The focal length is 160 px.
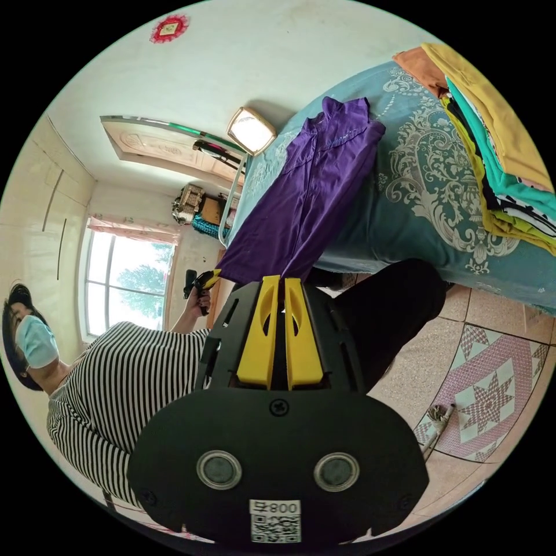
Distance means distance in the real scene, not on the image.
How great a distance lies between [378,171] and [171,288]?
4152 millimetres

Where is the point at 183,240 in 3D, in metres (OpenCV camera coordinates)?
(-2.171, -0.974, 3.203)

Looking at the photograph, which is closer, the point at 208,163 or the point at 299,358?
the point at 299,358

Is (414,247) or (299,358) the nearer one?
(299,358)

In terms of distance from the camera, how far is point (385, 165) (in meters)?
0.31

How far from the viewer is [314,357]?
0.07 m

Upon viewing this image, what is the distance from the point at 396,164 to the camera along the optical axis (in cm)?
28.2

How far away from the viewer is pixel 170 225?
2.94m

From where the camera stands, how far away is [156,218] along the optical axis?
9.021ft

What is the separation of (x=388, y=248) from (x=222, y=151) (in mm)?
1841

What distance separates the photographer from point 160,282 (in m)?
3.35

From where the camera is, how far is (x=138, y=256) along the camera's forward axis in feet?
9.39

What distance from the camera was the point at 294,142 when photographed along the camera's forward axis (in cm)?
71.4

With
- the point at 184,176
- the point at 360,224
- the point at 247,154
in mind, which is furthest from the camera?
the point at 184,176

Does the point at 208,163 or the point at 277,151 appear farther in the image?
the point at 208,163

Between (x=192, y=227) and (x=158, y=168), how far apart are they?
158.2 cm

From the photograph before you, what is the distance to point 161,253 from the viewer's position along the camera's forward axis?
3.13m

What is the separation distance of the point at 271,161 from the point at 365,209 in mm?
940

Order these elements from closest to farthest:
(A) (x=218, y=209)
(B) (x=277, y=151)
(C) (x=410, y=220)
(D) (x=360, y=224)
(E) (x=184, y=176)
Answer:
1. (C) (x=410, y=220)
2. (D) (x=360, y=224)
3. (B) (x=277, y=151)
4. (E) (x=184, y=176)
5. (A) (x=218, y=209)

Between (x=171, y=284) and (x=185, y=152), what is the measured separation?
286.9 cm

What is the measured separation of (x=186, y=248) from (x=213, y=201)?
1.28m

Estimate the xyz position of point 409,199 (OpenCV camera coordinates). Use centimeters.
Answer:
(28.4, -18.5, 25.9)

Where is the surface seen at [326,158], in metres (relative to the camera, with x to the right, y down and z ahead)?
(0.171, -0.465, 0.482)
